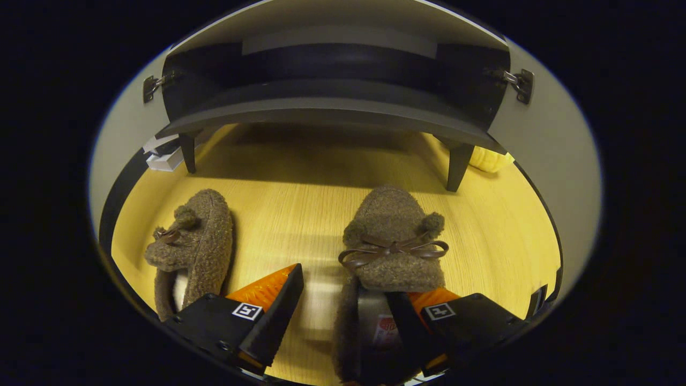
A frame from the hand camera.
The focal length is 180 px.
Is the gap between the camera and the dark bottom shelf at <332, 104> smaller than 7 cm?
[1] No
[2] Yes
1
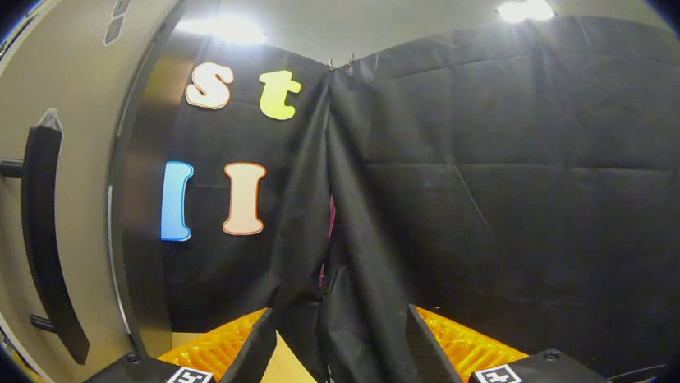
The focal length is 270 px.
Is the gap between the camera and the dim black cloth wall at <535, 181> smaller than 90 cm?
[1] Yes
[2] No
1
